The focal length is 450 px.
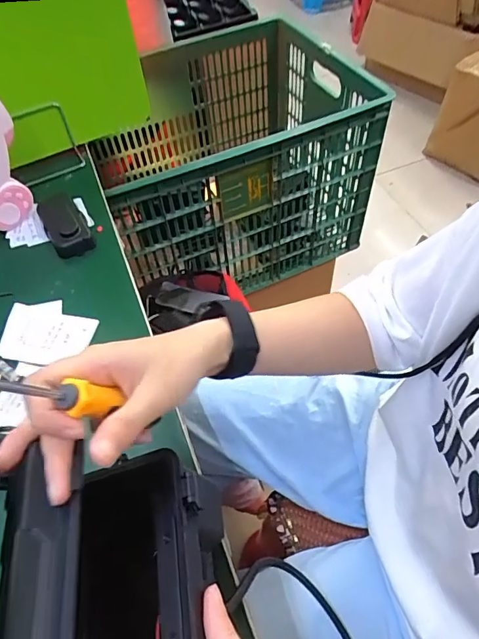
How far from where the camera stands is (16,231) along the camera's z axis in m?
0.595

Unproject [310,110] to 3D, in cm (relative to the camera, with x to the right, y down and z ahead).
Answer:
(17.0, -50.5, 108.5)

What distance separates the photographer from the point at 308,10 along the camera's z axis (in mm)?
2136

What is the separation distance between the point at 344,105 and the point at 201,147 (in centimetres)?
37.8

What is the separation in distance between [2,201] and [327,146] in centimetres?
57.1

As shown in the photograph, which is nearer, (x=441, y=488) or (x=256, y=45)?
(x=441, y=488)

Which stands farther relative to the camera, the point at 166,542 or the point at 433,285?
the point at 433,285

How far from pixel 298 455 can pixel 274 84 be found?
956 millimetres

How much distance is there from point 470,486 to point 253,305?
29.48 inches

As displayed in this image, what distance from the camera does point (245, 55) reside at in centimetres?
104.6

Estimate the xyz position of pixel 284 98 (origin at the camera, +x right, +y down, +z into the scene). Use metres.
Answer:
(0.118, -0.580, 1.180)

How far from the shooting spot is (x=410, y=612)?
1.389 ft

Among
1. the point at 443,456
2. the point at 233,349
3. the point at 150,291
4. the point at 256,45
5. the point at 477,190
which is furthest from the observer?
the point at 477,190

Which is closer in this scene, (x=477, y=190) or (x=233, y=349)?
(x=233, y=349)

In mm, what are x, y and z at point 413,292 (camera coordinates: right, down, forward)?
(148, -23, 383)

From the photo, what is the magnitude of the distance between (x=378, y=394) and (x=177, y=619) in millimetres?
373

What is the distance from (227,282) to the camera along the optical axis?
0.860 m

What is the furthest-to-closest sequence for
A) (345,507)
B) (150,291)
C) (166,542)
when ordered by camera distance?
(150,291)
(345,507)
(166,542)

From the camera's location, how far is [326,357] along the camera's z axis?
400 mm

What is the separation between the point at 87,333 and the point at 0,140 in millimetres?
263

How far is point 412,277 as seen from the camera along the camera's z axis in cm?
38.5

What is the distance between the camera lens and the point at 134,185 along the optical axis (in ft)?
2.400

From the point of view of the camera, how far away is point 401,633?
0.457 meters
